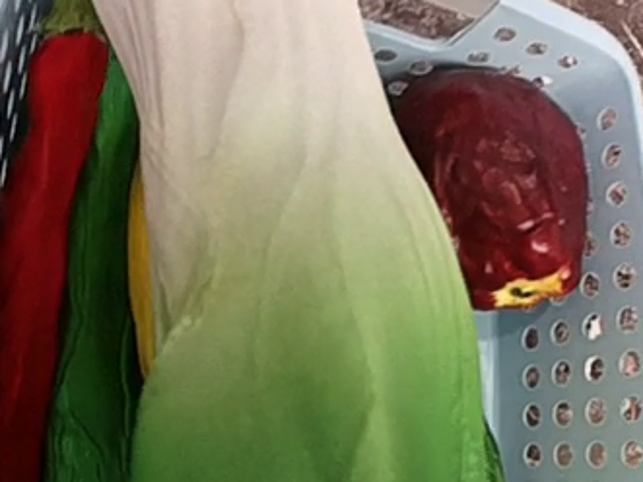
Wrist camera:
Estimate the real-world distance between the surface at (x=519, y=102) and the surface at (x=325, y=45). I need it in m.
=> It comes to 0.118 meters.
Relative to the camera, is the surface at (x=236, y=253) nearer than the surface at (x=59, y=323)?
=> yes
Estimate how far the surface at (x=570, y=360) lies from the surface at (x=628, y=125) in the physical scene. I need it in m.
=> Best guess: 0.086 meters.
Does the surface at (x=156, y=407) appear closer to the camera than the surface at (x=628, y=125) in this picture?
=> yes
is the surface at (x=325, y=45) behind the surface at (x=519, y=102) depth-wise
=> no
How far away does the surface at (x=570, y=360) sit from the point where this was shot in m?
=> 0.225 meters from the camera.
